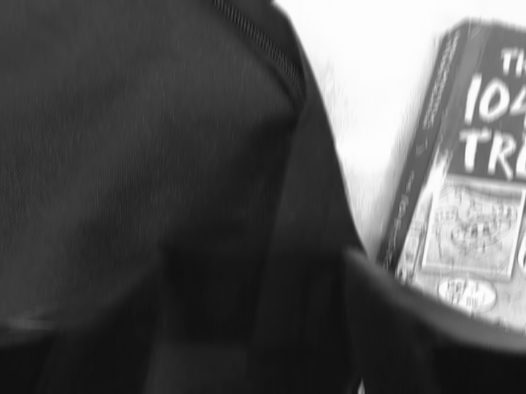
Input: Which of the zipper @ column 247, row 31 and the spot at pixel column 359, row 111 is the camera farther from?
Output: The spot at pixel column 359, row 111.
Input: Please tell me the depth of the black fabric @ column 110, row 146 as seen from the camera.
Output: ~0.137 m.
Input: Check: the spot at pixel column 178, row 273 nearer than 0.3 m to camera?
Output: Yes.
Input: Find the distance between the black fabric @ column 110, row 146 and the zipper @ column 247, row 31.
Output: ~0.064 m.
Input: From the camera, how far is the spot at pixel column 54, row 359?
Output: ~0.068 m.
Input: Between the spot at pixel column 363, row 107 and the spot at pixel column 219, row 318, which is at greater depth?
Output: The spot at pixel column 363, row 107.
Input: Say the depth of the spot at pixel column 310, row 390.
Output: ~0.145 m.
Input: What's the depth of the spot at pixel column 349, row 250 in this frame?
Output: ~0.144 m.
